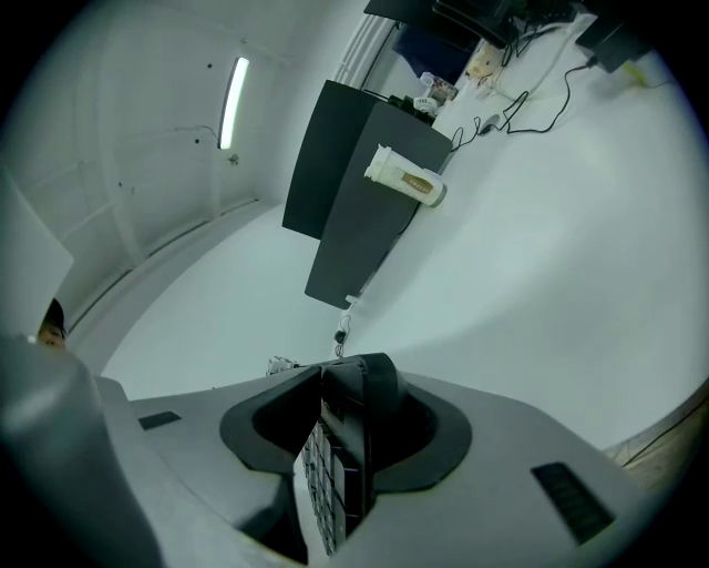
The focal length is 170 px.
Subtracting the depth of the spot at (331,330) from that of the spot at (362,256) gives -40.8 in.
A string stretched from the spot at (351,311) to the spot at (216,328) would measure 52.2 in.
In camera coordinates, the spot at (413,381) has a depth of 3.3 in.
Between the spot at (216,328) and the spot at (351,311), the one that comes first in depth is the spot at (351,311).
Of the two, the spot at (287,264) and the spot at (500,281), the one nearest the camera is the spot at (500,281).
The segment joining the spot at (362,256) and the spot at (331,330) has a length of 47.5 in.
